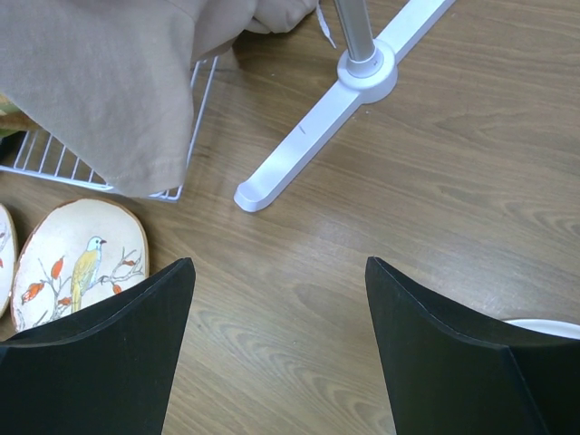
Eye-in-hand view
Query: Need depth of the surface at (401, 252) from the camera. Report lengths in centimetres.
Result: Approx. 32.6cm
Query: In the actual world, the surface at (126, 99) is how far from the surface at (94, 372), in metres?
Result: Approx. 0.193m
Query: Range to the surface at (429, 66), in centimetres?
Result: Approx. 35.4cm
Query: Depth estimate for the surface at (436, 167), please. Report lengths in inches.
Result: Approx. 13.1in
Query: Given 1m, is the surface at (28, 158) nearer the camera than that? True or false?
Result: True
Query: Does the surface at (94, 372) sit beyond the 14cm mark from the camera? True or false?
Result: False
